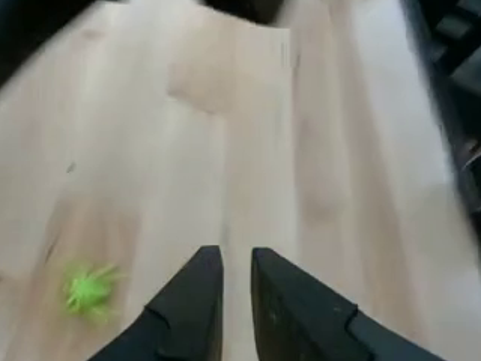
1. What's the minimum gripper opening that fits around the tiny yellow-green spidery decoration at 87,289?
2.1 centimetres
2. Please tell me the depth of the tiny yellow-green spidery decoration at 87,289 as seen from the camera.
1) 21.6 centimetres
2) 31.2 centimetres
1) 21.6 centimetres
